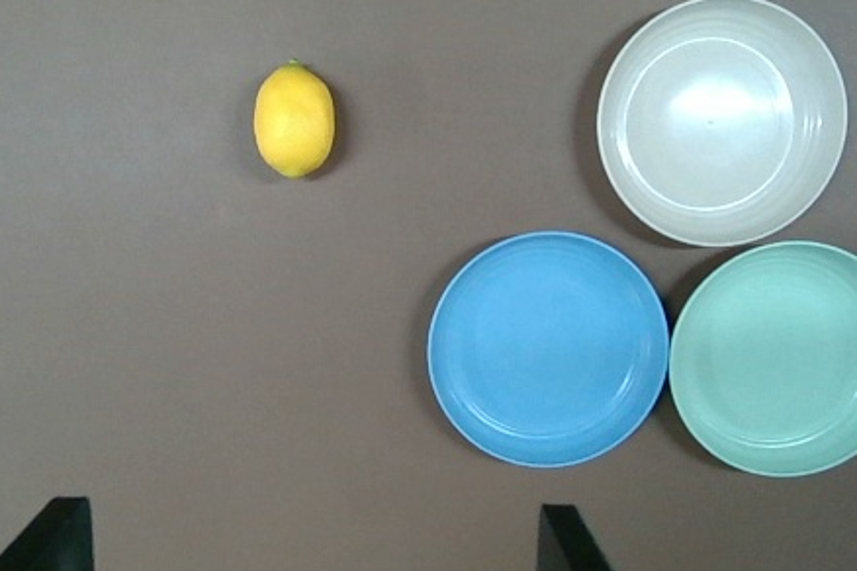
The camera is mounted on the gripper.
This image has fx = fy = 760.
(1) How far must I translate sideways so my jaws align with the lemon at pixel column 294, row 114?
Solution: 43 mm to the left
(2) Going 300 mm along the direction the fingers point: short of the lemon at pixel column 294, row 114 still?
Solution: yep
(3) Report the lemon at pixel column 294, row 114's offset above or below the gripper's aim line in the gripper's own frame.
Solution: 132 mm up
